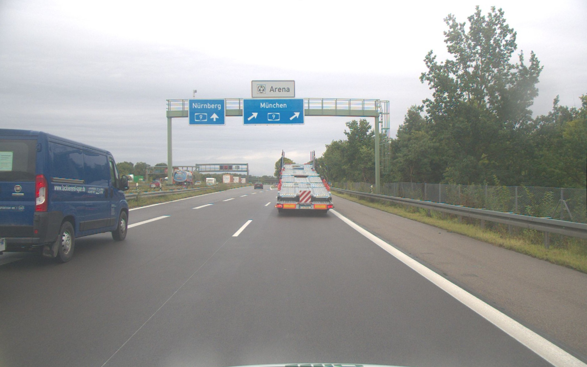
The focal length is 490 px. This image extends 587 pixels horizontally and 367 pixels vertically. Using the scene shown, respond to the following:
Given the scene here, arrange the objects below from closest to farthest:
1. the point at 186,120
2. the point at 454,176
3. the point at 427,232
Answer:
the point at 427,232, the point at 454,176, the point at 186,120

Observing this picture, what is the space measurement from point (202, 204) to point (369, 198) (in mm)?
13015

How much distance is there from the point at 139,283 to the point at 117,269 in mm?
1362

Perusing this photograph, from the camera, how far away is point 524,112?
26.4 m

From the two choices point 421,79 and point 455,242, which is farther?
point 421,79

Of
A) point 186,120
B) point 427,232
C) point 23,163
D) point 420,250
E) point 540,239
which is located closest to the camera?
point 23,163

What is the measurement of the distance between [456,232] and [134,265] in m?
10.2

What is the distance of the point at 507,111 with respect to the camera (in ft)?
91.2

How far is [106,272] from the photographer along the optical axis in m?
8.21

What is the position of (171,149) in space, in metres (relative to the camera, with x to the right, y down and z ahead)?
(-11.32, -2.66, 43.93)

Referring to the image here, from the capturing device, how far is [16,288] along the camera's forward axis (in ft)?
22.5

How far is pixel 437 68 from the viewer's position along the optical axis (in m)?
28.2

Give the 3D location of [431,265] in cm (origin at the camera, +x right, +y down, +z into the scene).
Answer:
(249, 152, 922)

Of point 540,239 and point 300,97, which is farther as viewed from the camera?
point 300,97

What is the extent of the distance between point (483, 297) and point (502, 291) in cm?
60

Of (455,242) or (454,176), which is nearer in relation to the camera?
(455,242)

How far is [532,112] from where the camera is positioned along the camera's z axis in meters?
30.4

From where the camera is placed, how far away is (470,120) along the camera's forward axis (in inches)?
1181

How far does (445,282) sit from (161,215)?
52.5 ft

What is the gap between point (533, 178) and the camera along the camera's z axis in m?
28.6

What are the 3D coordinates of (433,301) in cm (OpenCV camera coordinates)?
(177, 151, 643)

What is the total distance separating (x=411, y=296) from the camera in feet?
22.0

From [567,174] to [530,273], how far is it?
24147 mm
